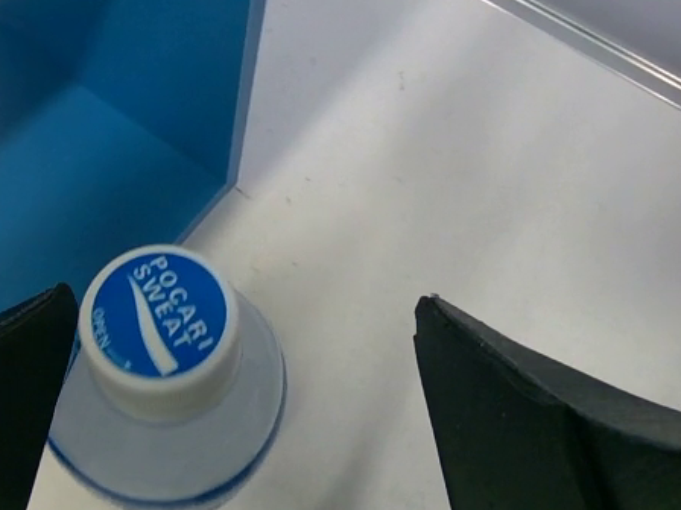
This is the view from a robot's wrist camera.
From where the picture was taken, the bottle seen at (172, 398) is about 11 centimeters away.
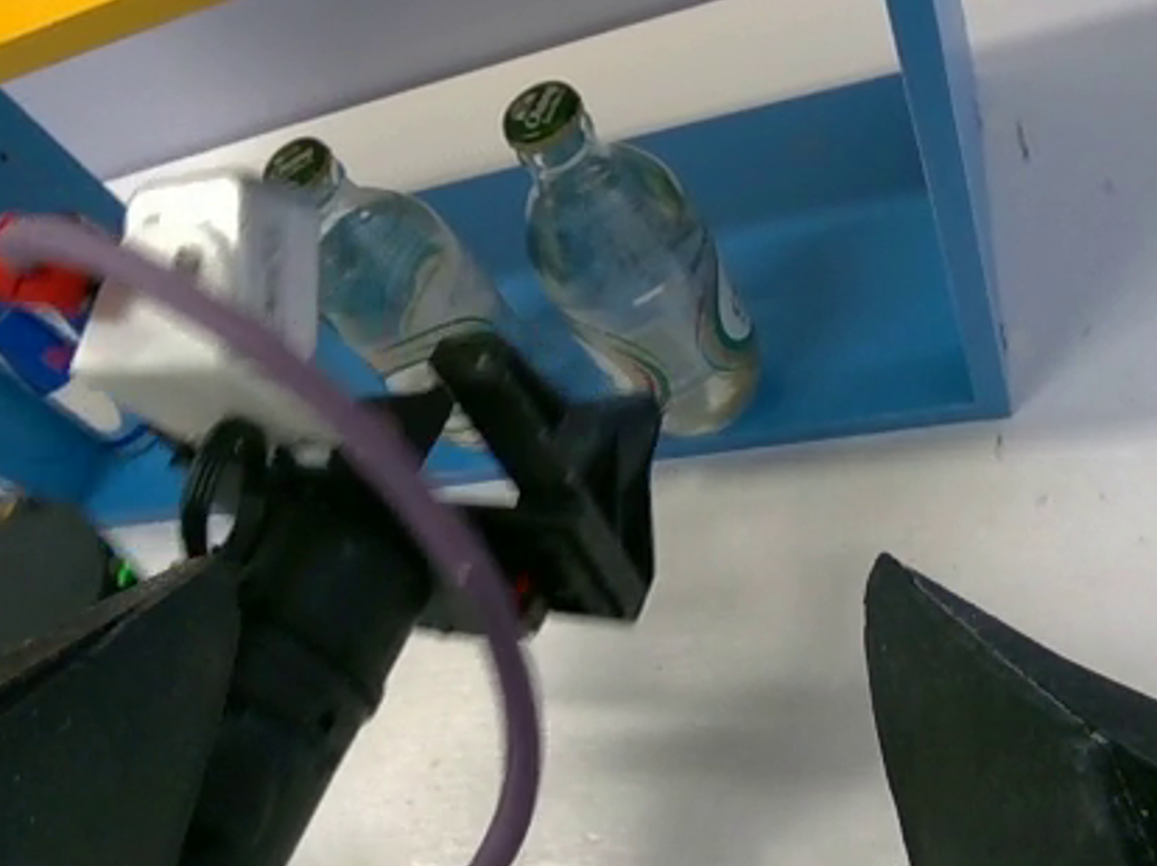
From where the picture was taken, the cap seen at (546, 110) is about 35 centimeters away.
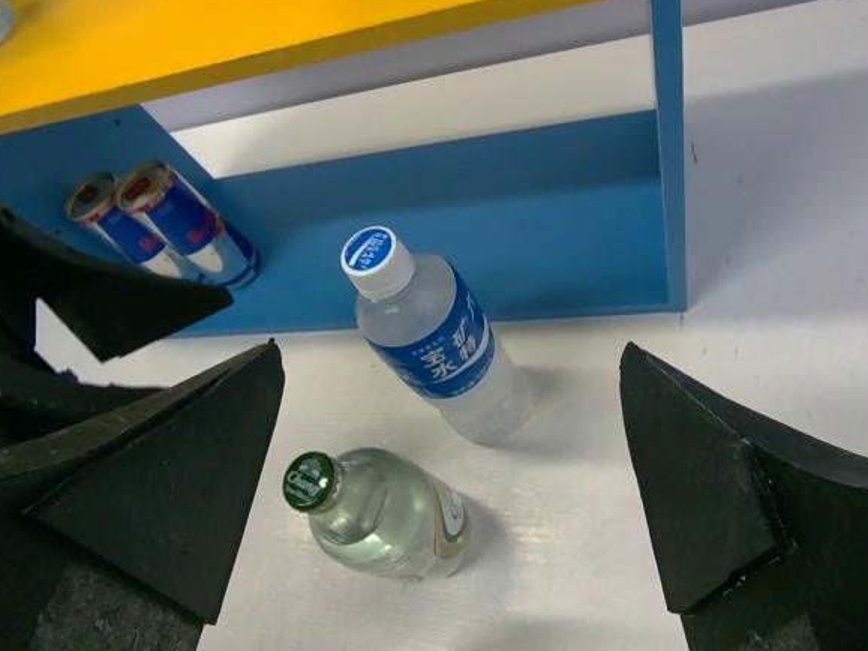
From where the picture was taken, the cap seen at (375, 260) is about 27 centimeters away.
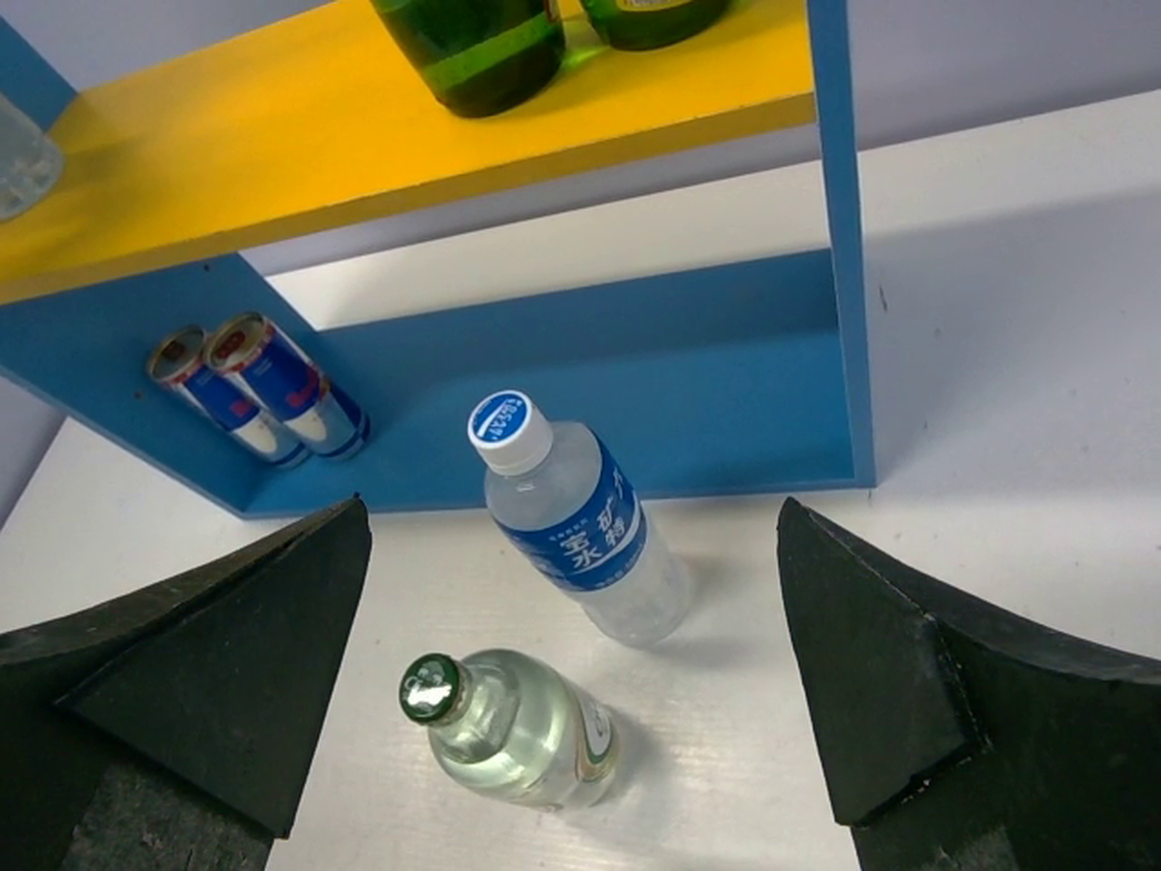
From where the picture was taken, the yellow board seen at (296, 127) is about 34 centimeters away.
